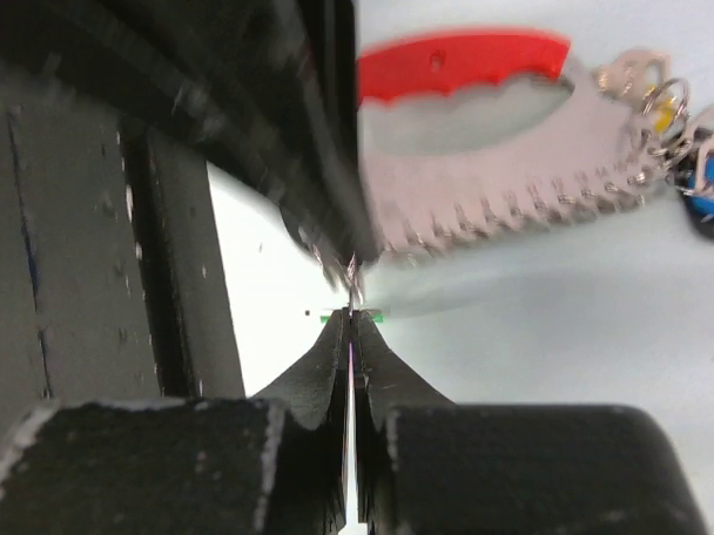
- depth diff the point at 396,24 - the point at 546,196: 3.5 cm
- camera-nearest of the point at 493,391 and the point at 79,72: The point at 79,72
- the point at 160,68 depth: 7.9 cm
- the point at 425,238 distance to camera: 17.2 cm
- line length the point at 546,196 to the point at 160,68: 14.2 cm
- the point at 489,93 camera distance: 20.1 cm
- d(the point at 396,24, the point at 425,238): 10.8 cm
